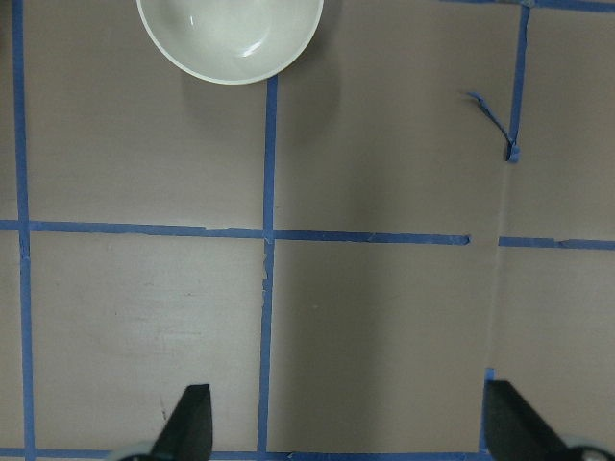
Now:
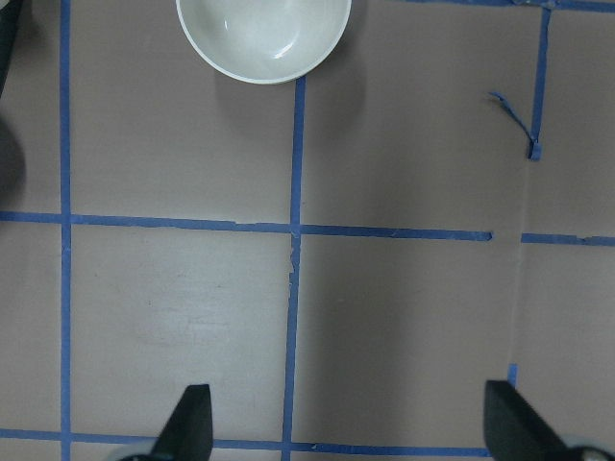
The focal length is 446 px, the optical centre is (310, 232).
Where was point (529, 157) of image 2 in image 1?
[507, 160]
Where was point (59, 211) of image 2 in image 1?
[16, 218]
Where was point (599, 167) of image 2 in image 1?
[576, 169]
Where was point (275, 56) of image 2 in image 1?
[244, 53]
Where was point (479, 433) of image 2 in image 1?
[456, 438]
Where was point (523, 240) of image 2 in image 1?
[500, 244]
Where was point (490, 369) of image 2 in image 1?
[467, 373]
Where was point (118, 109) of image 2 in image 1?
[78, 109]
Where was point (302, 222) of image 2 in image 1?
[275, 227]
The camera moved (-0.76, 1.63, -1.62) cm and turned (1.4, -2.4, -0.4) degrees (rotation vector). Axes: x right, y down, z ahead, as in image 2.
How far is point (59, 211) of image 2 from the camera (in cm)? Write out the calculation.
Same point in image 1: (16, 218)
Lens distortion: small
Without the rotation = (16, 218) rotated by (-1.4, 2.4, 0.4) degrees = (42, 227)
Parallax in x = 42 − 59 = -17 px
Pixels from centre = 42 − 310 = -268 px
Depth = (focal length × move right − pixels from centre × move ahead) / parallax = (446 × (-0.76) − (-268) × (-1.62)) / (-17) = (-338.96 − 434.16) / (-17) = -773.12 / (-17) = 45.5 cm
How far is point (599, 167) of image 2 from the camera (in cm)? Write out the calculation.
Same point in image 1: (576, 169)
Lens distortion: small
Without the rotation = (576, 169) rotated by (-1.4, 2.4, 0.4) degrees = (602, 181)
Parallax in y = 181 − 167 = 14 px
Pixels from centre = 181 − 232 = -51 px
Depth = (focal length × move down − pixels from centre × move ahead) / parallax = (446 × 1.63 − (-51) × (-1.62)) / 14 = (726.98 − 82.62) / 14 = 644.36 / 14 = 46.0 cm
